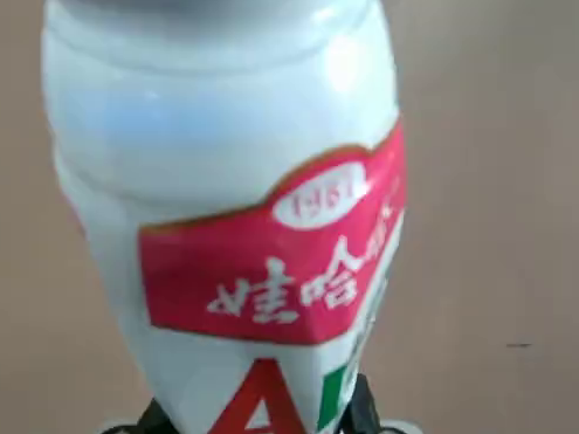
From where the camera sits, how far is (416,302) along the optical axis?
8.66 inches

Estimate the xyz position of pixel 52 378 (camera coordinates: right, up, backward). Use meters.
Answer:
(-0.107, -0.073, -0.200)

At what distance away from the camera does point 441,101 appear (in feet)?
1.033

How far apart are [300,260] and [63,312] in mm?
199

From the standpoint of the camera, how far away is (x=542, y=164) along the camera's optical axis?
0.276 m

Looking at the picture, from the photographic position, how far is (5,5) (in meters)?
0.409

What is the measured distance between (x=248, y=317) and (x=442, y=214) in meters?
0.209

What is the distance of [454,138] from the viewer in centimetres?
29.1

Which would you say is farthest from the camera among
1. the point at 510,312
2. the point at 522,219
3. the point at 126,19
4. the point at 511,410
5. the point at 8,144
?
the point at 8,144

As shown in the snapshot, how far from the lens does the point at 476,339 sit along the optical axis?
20.7 centimetres

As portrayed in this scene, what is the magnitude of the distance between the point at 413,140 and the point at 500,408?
0.167m

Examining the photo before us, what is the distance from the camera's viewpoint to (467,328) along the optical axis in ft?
0.692

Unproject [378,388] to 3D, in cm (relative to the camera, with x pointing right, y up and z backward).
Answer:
(3.9, -7.6, -19.4)

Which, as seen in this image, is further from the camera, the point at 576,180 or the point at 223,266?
the point at 576,180

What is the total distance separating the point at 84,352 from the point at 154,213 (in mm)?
180

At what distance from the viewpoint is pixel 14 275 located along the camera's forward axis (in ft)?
0.770

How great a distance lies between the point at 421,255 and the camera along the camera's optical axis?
23.7cm

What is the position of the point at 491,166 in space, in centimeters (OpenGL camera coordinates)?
(12.2, 3.0, -27.5)

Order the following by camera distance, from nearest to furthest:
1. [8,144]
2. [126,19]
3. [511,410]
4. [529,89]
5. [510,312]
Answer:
[126,19]
[511,410]
[510,312]
[8,144]
[529,89]

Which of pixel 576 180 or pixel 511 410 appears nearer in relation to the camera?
pixel 511 410

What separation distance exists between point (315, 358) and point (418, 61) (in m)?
0.316

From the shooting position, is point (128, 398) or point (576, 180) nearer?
point (128, 398)

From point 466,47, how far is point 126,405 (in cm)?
33.7
